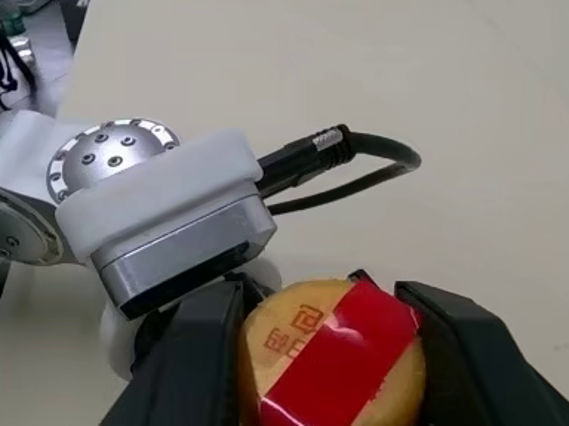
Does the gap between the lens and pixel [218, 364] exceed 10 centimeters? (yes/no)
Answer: No
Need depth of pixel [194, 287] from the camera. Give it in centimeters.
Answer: 14.7 centimeters
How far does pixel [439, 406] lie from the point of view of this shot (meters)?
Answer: 0.077 meters
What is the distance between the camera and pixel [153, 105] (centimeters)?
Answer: 44.5 centimeters
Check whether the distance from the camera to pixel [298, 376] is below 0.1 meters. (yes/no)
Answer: Yes
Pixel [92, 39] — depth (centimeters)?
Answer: 53.1 centimeters
